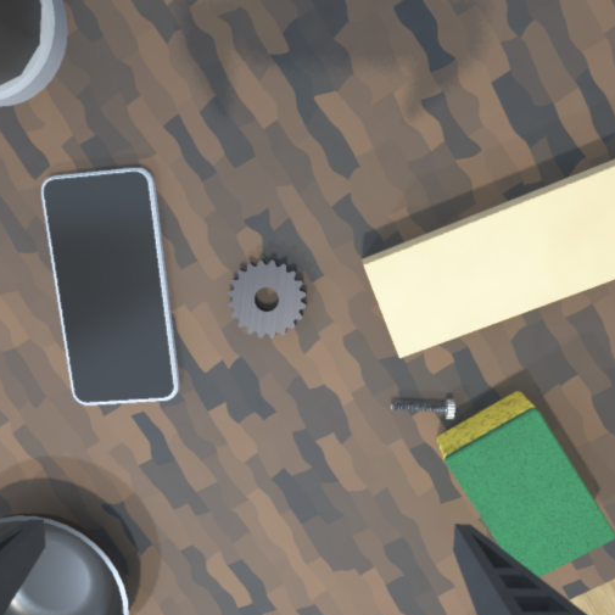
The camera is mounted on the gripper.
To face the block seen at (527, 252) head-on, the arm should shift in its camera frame up.
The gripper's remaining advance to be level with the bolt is 25.2 cm.
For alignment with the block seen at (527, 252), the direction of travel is right.
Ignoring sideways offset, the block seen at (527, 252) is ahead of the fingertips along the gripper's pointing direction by 21.9 cm.
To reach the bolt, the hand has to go right.
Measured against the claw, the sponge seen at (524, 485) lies right.
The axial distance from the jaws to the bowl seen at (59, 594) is 27.2 cm.
